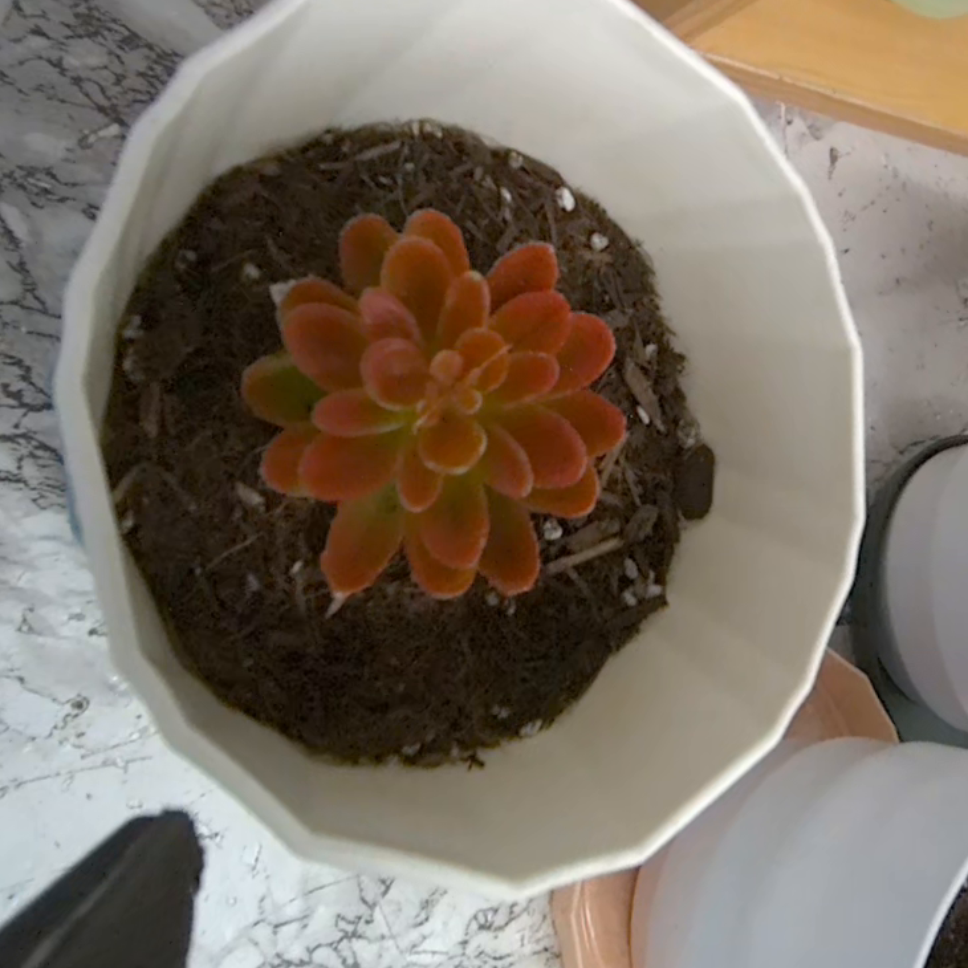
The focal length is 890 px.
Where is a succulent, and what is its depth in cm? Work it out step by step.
Position in the image: (447, 423)
Edge pixels: (253, 411), (599, 396)
Span in the image = sqrt((599 - 253)^2 + (411 - 396)^2) = 346 px
Actual span: about 6.3 cm
Distance from the camera = focal length * actual span / span in the image = 890 * 6.3 / 346 = 16.2 cm
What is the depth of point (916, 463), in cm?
35.6
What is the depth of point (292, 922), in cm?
22.7
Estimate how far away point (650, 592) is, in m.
0.205
